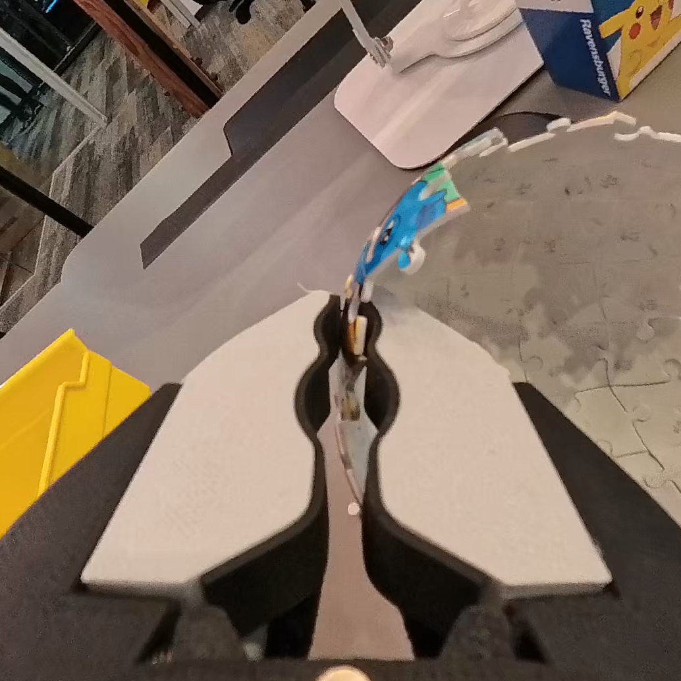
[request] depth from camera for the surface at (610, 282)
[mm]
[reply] Roughly 179mm from the viewpoint.
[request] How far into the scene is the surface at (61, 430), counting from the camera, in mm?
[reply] Depth: 228mm.
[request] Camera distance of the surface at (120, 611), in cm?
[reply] 6.1cm from the camera.
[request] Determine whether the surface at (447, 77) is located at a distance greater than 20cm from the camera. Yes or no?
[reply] Yes
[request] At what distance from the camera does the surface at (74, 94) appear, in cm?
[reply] 358.4cm.
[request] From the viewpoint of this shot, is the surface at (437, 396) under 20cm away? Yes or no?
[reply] Yes
